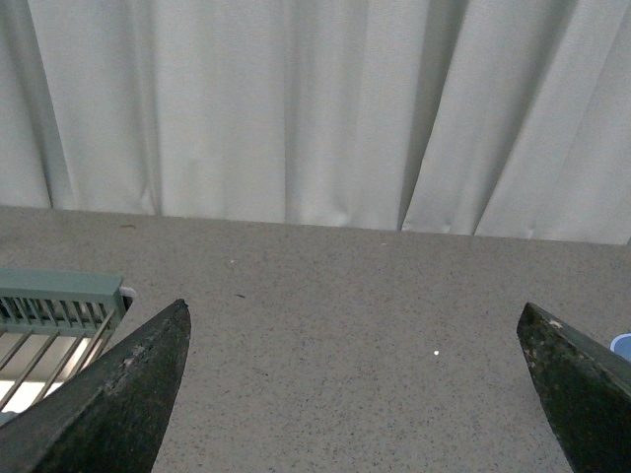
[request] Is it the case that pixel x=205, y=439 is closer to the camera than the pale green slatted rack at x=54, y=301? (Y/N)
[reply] Y
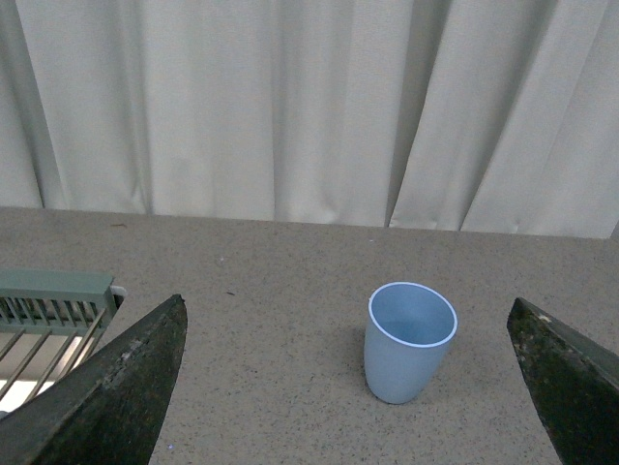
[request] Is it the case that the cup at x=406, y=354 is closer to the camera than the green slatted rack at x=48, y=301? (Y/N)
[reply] Y
